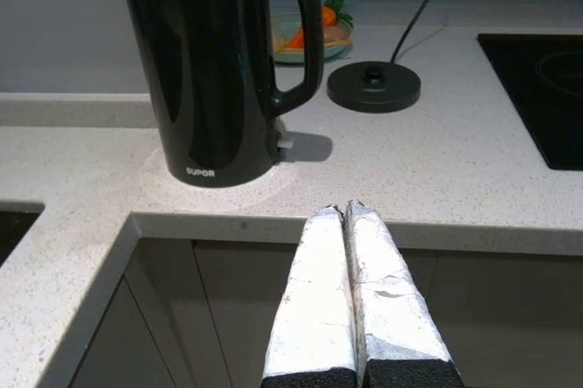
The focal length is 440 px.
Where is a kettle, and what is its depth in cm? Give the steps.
Position in the image: (210, 89)
Edges: (149, 90), (316, 90)
Size in the image = 316 - 149 = 167 px
Real size ≈ 17.1 cm
Distance = focal length × real size / size in the image = 440 × 17.1 / 167 = 45.1 cm
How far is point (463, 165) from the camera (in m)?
0.537
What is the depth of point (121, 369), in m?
0.509
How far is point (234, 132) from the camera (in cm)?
47.1
